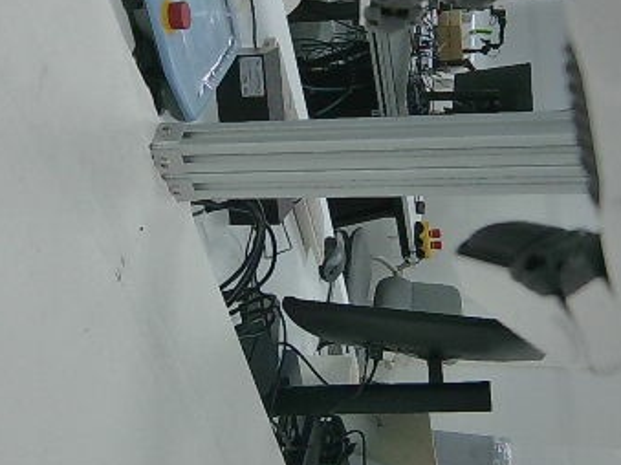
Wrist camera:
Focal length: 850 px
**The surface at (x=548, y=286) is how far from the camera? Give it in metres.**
It's roughly 0.229 m from the lens.

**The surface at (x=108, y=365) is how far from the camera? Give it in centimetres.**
I'd say 66.0 cm.

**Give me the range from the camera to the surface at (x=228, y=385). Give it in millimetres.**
Close to 922 mm.

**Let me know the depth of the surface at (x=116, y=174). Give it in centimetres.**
I'd say 67.2 cm.

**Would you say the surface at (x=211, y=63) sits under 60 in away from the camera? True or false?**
true

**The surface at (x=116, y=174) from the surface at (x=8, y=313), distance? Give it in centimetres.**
Approximately 17.8 cm.

